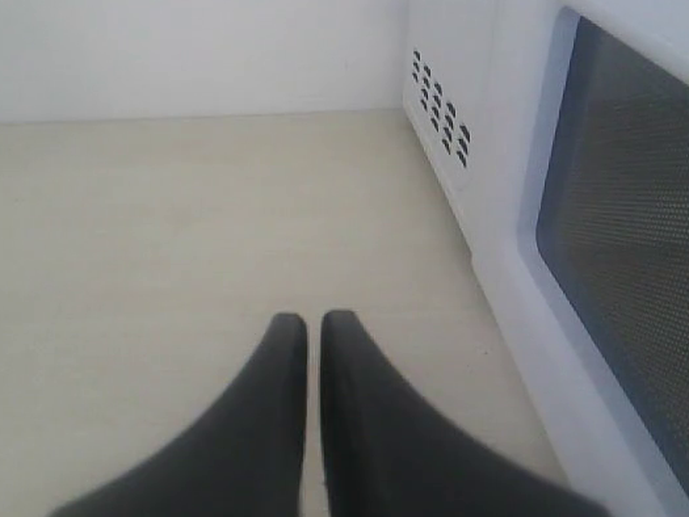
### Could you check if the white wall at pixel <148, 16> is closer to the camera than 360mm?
no

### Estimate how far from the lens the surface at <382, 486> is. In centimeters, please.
6

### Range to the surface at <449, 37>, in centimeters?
46

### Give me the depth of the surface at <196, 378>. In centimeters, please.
36

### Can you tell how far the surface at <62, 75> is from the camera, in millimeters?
598

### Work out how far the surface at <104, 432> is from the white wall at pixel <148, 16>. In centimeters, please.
39

